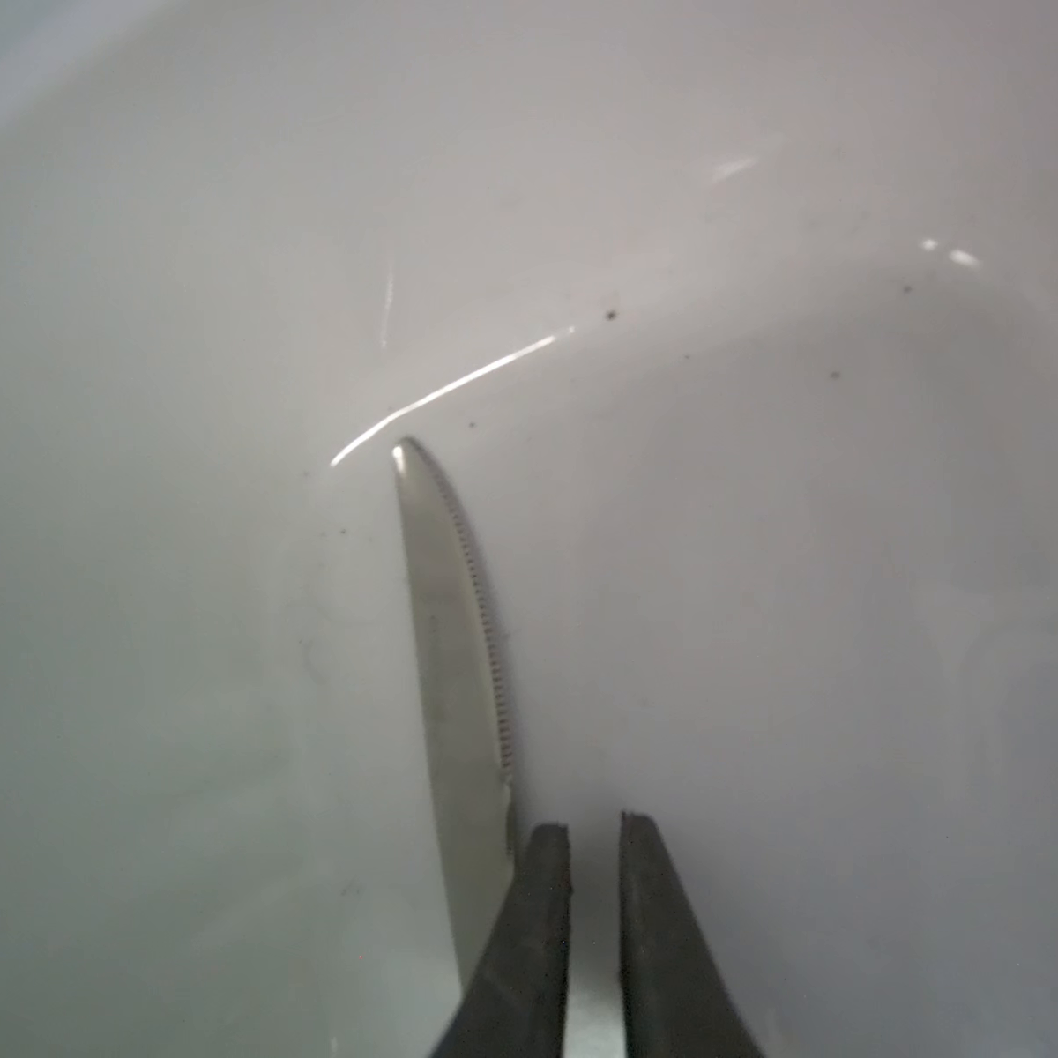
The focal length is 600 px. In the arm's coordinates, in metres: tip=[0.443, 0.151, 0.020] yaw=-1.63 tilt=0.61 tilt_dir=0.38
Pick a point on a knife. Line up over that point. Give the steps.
Knife: at (455, 623)
Going straight down, the gripper lands at: (584, 848)
Gap right in the image ≈ -0.023 m
Gap up in the image ≈ 0.034 m
Image right, in the arm's axes = (cos(yaw), sin(yaw)) = (cos(-1.63), sin(-1.63)) = (-0.059, -0.998)
Image up, in the arm's axes = (-sin(yaw), cos(yaw)) = (0.998, -0.059)
Move = gap right * image right + gap up * image up = -0.023 * (-0.059, -0.998) + 0.034 * (0.998, -0.059) = (0.035, 0.021) m
New position = tip + move = (0.443, 0.151) + (0.035, 0.021) = (0.478, 0.172) m
Length of the move = sqrt(0.035^2 + 0.021^2) = 0.041 m
Lined up before moving (within 0.02 m)? 0.041 >= 0.02, so no
